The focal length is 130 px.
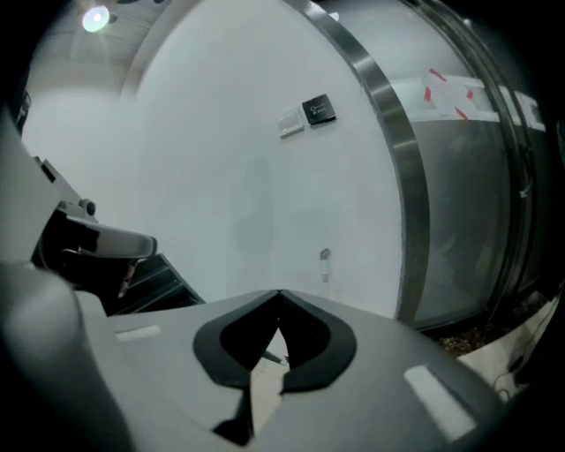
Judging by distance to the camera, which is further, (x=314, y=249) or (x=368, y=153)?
(x=314, y=249)

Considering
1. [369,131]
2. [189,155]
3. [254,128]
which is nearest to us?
[369,131]

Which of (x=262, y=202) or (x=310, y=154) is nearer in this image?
(x=310, y=154)

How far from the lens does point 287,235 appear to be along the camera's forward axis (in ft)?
1.571

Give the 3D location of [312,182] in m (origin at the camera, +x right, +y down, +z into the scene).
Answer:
(0.092, -0.135, 0.401)

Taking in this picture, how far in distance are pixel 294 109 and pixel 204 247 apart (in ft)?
2.619

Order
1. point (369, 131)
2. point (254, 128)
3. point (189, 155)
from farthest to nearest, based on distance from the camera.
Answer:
point (189, 155)
point (254, 128)
point (369, 131)

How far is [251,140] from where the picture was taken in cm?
44.9

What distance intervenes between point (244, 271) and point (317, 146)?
598 mm

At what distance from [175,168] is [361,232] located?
3.438 ft

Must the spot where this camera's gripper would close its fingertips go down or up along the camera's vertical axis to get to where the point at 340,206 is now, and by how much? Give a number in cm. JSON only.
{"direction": "up", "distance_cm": 11.1}

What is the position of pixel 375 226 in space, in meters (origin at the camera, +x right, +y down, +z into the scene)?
(0.276, 0.004, 0.354)

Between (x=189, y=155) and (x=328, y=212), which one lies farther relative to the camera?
(x=189, y=155)

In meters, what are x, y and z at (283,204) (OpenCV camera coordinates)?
(0.000, -0.072, 0.457)

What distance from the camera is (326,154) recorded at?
36.5 centimetres

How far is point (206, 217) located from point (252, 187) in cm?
33.4

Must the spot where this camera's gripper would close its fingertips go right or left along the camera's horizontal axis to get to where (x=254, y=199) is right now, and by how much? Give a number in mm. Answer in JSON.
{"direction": "left", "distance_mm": 104}

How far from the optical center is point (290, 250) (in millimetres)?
487

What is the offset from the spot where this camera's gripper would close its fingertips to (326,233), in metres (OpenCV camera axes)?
(0.145, -0.026, 0.315)

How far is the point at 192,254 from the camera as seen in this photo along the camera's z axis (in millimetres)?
794

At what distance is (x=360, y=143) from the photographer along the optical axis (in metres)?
0.316

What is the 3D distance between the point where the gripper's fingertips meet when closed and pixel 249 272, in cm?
54.4

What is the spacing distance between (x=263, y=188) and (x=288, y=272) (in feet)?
1.111

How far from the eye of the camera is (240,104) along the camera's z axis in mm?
425

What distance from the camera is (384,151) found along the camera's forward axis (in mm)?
294

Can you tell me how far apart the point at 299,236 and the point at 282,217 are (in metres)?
0.088

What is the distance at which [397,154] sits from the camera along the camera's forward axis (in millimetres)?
262
